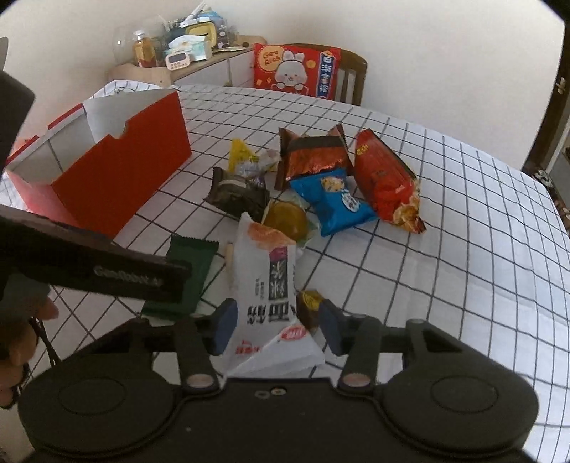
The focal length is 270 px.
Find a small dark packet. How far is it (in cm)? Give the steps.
Pixel: (236, 195)
Opposite edges: (211, 185), (265, 208)
Size in the image = sqrt((265 - 211)**2 + (208 - 185)**2) = 59 px
Real size ~ 5.8 cm
Depth = focal length * real size / size in the image = 270 * 5.8 / 59 = 26.5 cm
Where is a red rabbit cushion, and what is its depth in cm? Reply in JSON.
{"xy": [285, 68], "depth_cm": 86.9}
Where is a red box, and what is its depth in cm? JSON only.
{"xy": [99, 161], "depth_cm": 21.8}
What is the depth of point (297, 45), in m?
0.863
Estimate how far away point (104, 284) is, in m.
0.095
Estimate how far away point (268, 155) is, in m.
0.303
